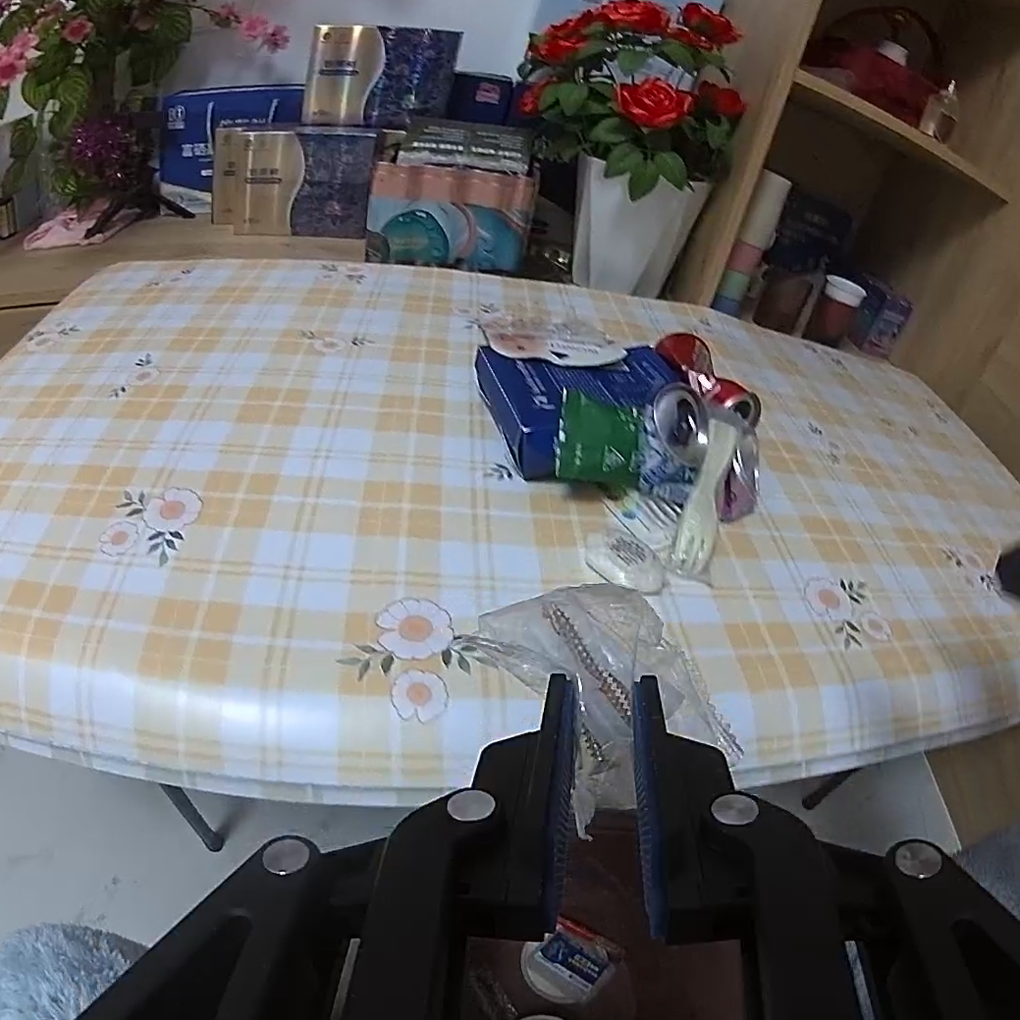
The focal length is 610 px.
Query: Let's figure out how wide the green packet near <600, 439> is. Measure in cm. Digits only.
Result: 5.2
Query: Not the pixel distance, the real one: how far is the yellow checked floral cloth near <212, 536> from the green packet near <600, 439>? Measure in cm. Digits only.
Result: 23.7
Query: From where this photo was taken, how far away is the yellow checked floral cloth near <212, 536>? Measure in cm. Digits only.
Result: 28.9
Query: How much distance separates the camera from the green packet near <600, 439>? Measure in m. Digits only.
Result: 0.365
